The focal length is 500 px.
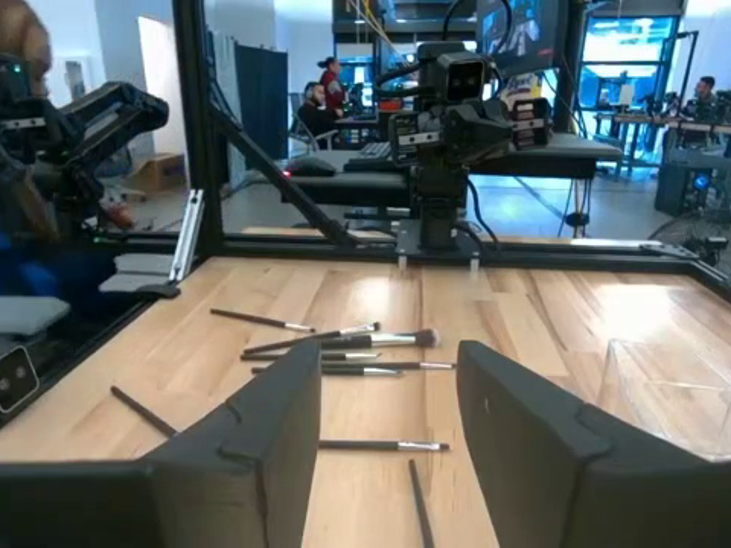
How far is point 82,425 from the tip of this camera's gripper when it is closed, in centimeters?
36.9

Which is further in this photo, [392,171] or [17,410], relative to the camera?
[392,171]

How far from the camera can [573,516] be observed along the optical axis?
0.212 feet

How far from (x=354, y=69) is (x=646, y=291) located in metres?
4.649

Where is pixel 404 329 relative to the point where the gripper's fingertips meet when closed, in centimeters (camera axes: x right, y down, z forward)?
(3.6, 4.3, 44.6)

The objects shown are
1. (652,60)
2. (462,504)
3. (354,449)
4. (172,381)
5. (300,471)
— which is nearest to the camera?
(300,471)

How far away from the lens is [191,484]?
0.117ft

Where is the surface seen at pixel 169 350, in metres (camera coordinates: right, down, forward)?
(-0.200, 0.078, 0.495)

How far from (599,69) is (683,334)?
5012mm

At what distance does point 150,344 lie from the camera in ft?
1.667

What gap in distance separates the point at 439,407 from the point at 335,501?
0.437 ft

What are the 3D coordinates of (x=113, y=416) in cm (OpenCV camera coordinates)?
(-20.6, 11.6, 39.3)

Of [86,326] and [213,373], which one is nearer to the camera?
[213,373]

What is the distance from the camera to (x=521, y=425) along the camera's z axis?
0.254 feet

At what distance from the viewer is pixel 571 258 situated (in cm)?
75.3

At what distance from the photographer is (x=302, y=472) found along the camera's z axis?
0.081m

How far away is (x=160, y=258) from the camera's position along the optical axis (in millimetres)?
772

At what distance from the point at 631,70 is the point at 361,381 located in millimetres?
5272

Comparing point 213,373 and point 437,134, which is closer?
point 213,373

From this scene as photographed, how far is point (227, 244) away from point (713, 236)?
278.9cm

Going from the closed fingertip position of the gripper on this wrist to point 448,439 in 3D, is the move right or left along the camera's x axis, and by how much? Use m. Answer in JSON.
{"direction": "right", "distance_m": 0.056}

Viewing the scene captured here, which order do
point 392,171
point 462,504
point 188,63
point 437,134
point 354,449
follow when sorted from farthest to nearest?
point 392,171, point 188,63, point 437,134, point 354,449, point 462,504

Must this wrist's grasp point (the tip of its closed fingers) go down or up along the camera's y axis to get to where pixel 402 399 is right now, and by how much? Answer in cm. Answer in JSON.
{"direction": "down", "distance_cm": 8.9}

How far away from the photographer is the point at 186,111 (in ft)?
2.322

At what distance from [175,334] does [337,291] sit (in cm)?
21.3

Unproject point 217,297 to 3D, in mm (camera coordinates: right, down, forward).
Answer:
(-192, 31, 631)

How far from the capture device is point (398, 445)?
0.367 metres
